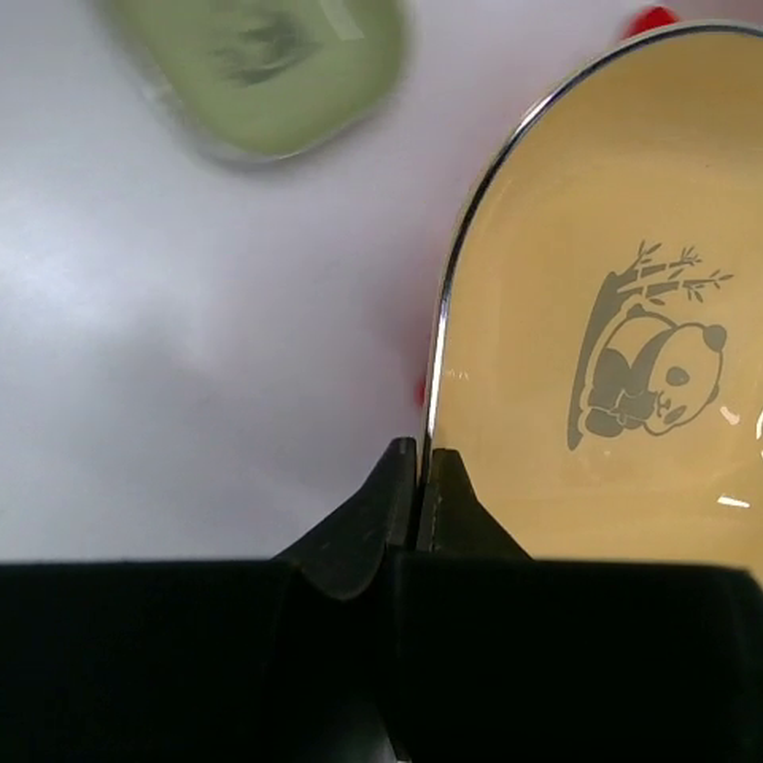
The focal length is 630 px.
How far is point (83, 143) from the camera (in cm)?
30.6
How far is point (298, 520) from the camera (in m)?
0.365
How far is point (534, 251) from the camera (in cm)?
15.9
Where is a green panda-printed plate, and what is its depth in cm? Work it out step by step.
Pixel: (269, 75)
Edge pixels: (158, 78), (396, 78)
Size in pixels = 396 − 158 = 238 px
Physical size ≈ 12.8 cm
Distance = focal length × physical size ÷ size in pixels = 630 × 12.8 ÷ 238 = 33.9 cm
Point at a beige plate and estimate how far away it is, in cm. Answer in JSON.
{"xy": [697, 345], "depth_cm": 18.0}
